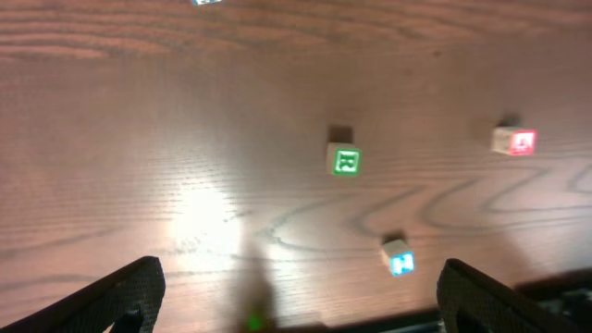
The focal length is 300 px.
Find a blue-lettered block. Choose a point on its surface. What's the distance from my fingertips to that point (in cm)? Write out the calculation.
Where the fingertips would meet: at (295, 273), depth ≈ 9.5 cm
Blue-lettered block: at (398, 253), depth ≈ 38.1 cm
Forward = object depth − fingertip depth = 38.1 − 9.5 = 28.6 cm
Right of the fingertips ≈ 12.8 cm
Down from the fingertips ≈ 7.7 cm
Straight-line distance = √(forward² + right² + down²) = √(28.6² + 12.8² + 7.7²) = 32.3 cm
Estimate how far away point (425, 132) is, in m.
0.371
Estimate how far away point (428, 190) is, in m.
0.395
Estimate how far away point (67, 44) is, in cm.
28.1
